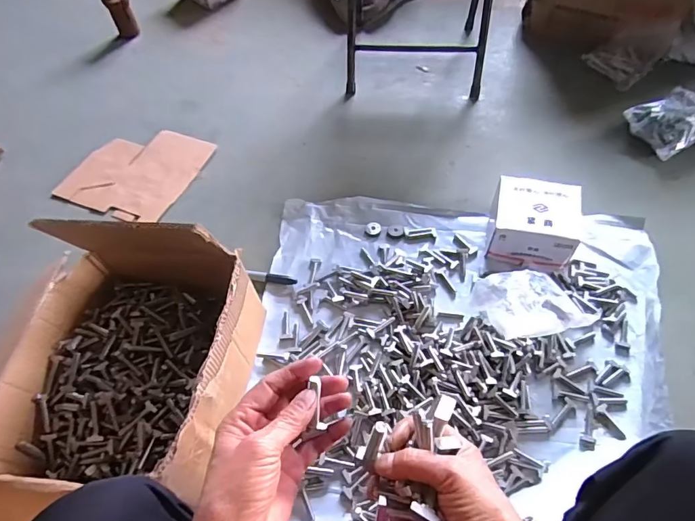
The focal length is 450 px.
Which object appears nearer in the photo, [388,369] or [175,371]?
[175,371]

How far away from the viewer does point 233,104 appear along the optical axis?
1.15 meters

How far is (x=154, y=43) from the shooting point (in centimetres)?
134.9

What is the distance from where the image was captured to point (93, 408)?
2.004 ft

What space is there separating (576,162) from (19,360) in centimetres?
106.9

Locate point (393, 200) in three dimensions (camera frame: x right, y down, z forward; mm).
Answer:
(96, -122, 941)

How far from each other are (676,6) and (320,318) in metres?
1.09

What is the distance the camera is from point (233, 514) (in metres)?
0.26

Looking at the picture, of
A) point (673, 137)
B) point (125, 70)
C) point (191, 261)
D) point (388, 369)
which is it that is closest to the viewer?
point (191, 261)

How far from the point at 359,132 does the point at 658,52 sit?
762mm

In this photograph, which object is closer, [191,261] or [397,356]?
[191,261]

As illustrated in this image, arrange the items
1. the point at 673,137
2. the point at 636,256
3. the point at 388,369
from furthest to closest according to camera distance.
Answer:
the point at 673,137
the point at 636,256
the point at 388,369

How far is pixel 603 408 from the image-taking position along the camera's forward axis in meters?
0.66

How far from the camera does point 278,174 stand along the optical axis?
3.308ft

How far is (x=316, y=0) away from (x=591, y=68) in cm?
80.8

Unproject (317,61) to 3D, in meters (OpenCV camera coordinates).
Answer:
(-0.077, -0.515, 1.223)

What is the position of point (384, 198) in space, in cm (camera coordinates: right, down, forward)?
(7.8, -12.6, 94.1)

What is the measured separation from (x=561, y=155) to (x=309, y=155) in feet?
1.84

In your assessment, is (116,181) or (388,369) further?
(116,181)

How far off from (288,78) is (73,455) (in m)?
0.96

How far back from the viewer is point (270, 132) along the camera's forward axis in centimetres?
109.1

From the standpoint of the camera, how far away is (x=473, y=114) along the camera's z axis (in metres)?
1.09

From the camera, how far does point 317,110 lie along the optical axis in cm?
112.3
